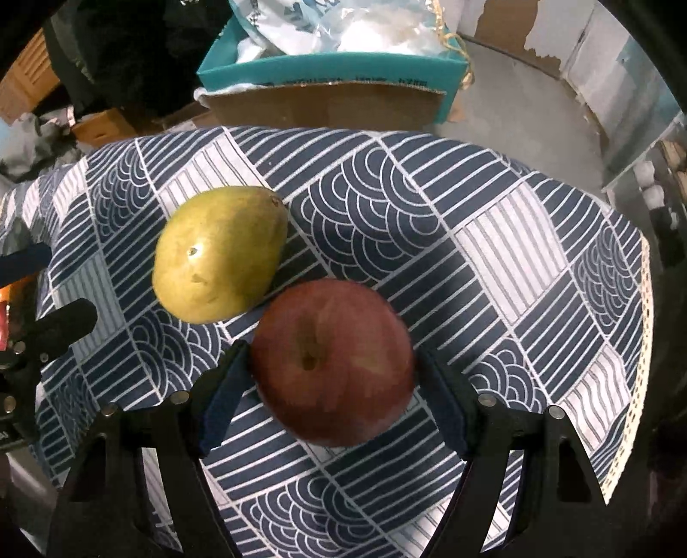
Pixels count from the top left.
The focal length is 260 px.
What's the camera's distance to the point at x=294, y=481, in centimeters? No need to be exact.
~13 cm
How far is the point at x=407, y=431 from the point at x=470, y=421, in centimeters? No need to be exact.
~8 cm
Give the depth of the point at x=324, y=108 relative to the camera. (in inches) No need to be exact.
~12 in
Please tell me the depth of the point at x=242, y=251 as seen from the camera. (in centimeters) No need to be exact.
~10 cm
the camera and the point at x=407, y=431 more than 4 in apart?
Yes
